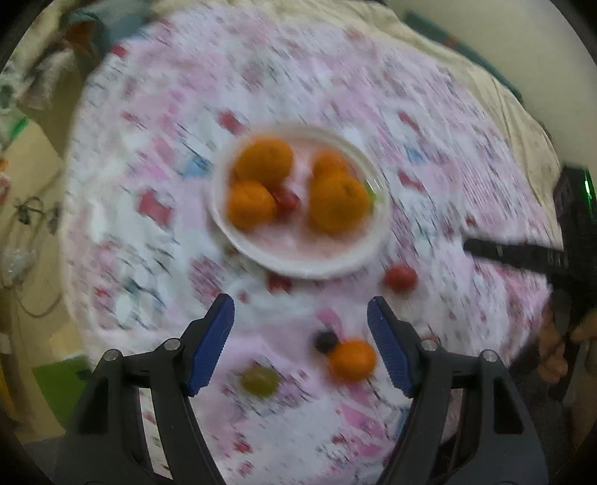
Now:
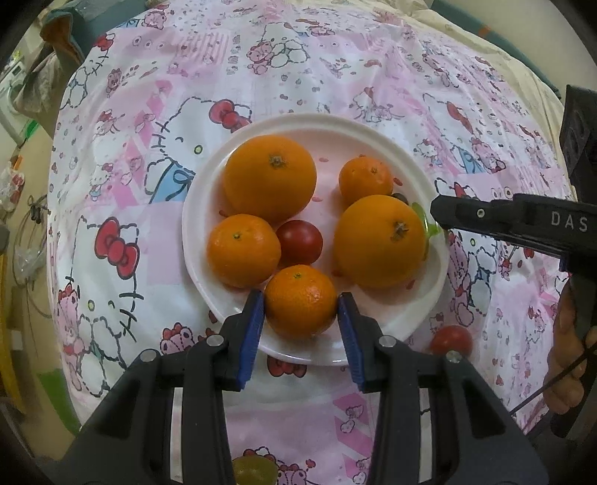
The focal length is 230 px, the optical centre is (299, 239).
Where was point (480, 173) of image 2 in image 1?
[424, 164]
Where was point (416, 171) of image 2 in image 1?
[368, 163]
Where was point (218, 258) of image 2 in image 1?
[239, 211]
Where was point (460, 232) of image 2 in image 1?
[401, 202]
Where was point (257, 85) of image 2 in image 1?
[251, 100]
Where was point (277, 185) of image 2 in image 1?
[273, 166]
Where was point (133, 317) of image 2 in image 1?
[169, 255]
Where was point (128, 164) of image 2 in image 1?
[158, 153]
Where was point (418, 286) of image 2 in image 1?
[368, 234]
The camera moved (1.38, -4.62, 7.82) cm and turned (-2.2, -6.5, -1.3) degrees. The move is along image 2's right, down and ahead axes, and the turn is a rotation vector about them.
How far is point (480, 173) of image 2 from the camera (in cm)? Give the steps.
Match in image 1: (424, 164)
Lens distortion: too large to triangulate
Estimated depth ≈ 21.2 cm
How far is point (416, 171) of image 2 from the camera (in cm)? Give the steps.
Match in image 1: (368, 163)
Lens distortion: too large to triangulate
Estimated depth ≈ 17.8 cm
